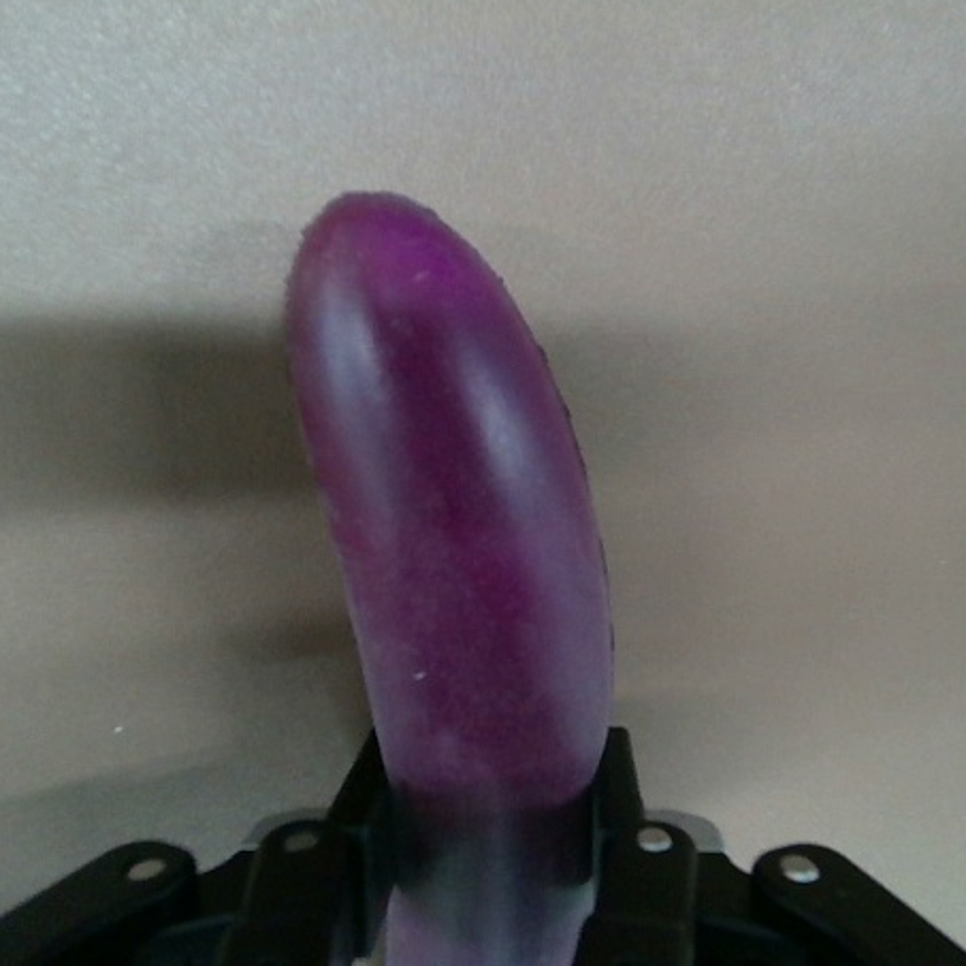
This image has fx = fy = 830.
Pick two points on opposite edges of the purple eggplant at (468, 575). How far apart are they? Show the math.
Real size ≈ 3.8 cm
Endpoints: (348, 596), (601, 554)
Apparent size = √((601 - 348)² + (596 - 554)²) = 256 px
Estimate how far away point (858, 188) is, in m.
0.166
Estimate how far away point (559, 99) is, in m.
0.140
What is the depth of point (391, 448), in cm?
10.8
